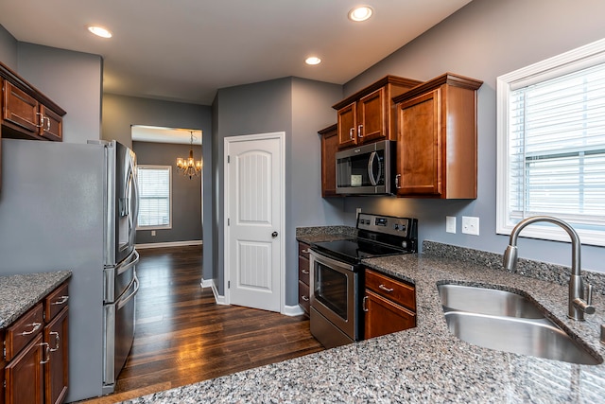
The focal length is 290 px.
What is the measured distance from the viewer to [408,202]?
8.68 ft

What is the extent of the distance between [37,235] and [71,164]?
0.49m

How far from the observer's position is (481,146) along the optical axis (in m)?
2.02

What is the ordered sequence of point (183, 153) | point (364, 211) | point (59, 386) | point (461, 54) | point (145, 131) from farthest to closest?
point (183, 153) > point (145, 131) > point (364, 211) > point (461, 54) > point (59, 386)

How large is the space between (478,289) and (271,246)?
7.61 ft

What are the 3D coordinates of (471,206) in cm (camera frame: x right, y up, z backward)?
(120, -3, -210)

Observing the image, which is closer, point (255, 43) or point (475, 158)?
point (475, 158)

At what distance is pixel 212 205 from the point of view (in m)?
4.47

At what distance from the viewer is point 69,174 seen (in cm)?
193

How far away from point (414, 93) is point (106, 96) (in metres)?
3.99

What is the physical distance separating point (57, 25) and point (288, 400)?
3.19 m

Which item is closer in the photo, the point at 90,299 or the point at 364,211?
the point at 90,299

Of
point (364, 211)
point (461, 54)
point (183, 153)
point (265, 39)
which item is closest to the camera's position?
point (461, 54)

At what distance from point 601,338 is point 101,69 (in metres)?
3.96

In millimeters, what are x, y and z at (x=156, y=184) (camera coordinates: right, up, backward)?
(-3866, 475, -7770)

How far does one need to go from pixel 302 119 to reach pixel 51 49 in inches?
97.9

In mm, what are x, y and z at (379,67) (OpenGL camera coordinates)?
(802, 1398, -3057)

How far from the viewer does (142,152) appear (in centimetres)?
759

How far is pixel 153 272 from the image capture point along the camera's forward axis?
17.4 feet

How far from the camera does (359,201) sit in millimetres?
3361

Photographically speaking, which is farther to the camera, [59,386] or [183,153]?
[183,153]

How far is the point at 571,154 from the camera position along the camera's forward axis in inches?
62.8

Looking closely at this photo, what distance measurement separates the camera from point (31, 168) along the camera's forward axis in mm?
1854
